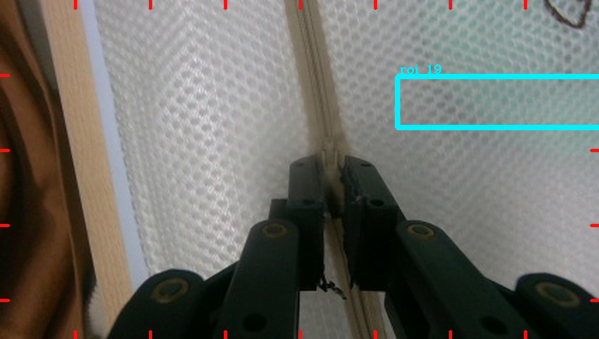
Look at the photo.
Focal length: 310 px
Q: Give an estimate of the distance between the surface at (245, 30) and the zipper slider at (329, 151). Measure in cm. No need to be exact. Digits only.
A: 6
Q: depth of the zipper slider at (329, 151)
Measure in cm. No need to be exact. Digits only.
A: 11
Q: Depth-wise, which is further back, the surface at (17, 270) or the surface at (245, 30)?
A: surface at (17, 270)
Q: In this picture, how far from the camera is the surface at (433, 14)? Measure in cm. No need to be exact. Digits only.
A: 12
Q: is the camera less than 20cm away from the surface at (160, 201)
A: yes
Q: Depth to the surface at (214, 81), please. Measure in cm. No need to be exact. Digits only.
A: 13
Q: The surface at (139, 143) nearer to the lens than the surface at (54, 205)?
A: yes
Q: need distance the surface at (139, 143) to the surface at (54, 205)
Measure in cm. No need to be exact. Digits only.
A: 10
